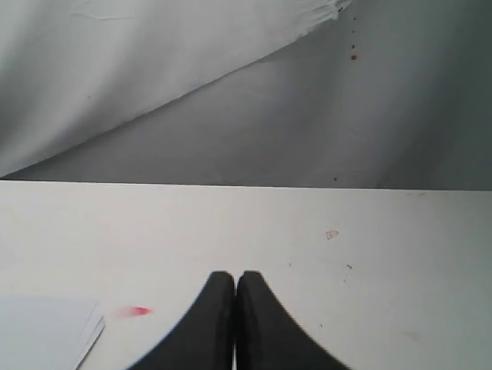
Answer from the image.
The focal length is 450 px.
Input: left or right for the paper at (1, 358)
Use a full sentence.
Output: Relative to my fingers, the paper at (1, 358) is on my left.
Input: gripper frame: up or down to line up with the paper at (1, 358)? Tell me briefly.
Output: You'd move down.
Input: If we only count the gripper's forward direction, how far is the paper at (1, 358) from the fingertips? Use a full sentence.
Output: The remaining forward travel before the fingers are even with the paper at (1, 358) is 0.225 m.
